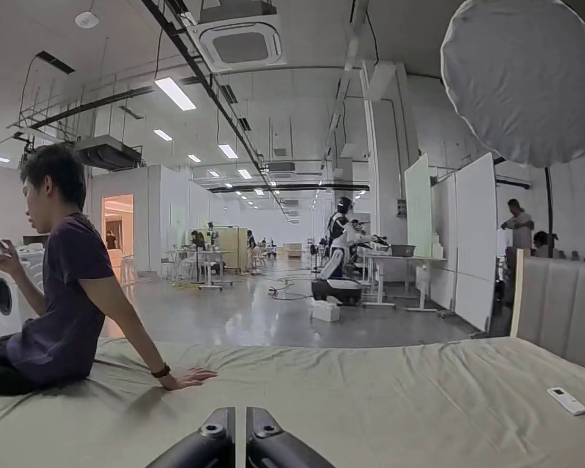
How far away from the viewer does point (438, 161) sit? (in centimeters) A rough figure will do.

678 cm from the camera.

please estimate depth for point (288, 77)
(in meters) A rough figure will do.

Looks like 6.53 m.

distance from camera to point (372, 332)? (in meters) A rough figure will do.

Roughly 2.84 m from the viewpoint.

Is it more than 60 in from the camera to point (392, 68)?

yes

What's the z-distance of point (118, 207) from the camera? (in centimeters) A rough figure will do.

The camera is 689 cm from point (118, 207).

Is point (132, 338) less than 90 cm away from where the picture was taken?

yes

